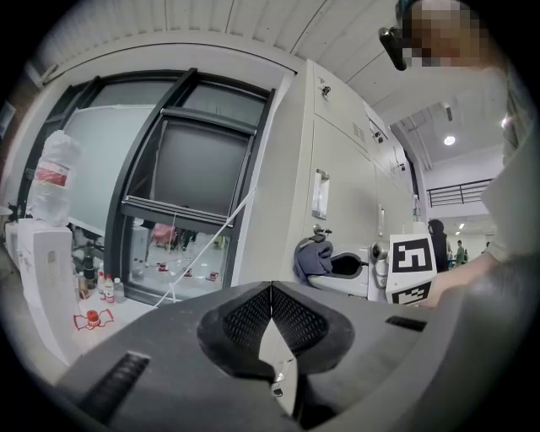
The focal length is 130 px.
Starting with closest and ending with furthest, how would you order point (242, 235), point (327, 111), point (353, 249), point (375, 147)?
1. point (353, 249)
2. point (327, 111)
3. point (375, 147)
4. point (242, 235)

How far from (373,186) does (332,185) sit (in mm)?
215

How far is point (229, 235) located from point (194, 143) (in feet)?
2.676

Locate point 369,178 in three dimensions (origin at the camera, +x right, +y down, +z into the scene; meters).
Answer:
(0.324, -0.124, 0.350)

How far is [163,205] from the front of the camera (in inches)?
28.75

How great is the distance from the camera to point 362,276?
6.29 inches

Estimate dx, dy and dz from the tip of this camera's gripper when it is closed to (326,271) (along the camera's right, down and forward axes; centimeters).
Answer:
(8.5, 3.9, 8.2)

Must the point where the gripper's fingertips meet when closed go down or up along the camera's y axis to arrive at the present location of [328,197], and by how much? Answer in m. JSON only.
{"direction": "up", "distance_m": 0.094}

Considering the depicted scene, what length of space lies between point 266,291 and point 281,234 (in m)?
0.161

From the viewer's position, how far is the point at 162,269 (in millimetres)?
1018

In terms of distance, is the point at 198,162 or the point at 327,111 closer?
the point at 327,111

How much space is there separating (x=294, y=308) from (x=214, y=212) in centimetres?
96.4

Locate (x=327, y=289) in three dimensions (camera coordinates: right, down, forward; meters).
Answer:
(0.091, 0.119, 0.178)

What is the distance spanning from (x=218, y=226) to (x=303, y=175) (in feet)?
2.448

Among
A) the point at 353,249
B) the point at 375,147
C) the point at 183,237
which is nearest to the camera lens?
the point at 353,249

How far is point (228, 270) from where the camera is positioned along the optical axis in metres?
0.845

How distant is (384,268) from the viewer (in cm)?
13.8

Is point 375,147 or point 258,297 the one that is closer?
point 258,297

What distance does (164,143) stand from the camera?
0.802m

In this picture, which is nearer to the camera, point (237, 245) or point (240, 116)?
point (237, 245)

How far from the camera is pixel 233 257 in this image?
0.851 meters

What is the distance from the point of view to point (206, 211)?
2.987 feet

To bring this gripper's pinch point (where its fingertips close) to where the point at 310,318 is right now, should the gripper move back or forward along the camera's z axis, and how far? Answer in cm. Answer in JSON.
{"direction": "back", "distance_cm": 4.8}

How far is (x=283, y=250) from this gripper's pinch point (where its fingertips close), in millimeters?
120

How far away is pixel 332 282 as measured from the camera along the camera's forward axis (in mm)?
178

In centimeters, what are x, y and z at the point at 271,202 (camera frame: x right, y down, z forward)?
(0.1, -3.7, 35.9)

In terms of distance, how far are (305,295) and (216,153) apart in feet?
3.726
